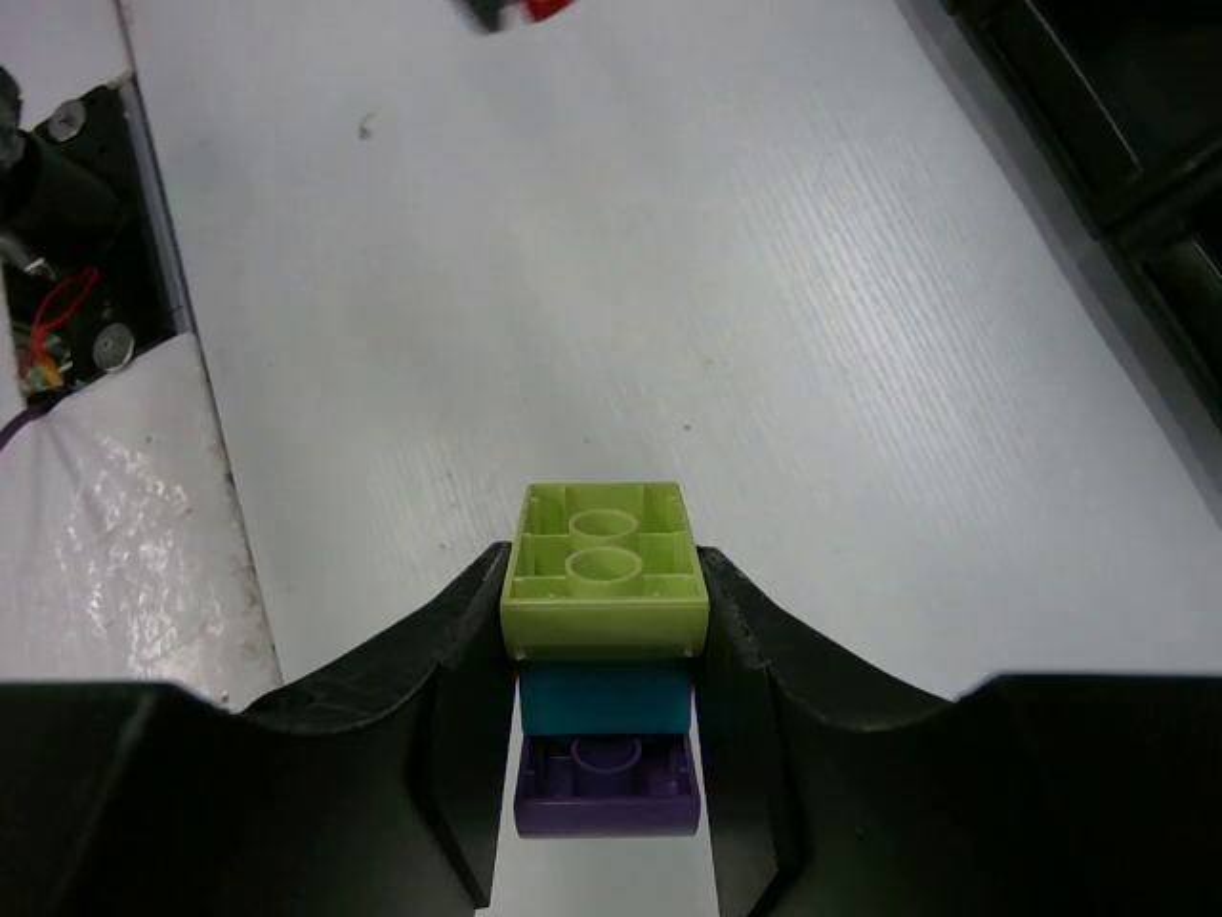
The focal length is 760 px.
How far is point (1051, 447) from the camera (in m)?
0.31
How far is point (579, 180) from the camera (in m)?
0.39
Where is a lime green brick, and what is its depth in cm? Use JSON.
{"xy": [604, 583], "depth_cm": 11.8}
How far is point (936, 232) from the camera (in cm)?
33.5
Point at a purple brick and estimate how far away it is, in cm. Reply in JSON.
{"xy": [596, 784], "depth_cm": 12.8}
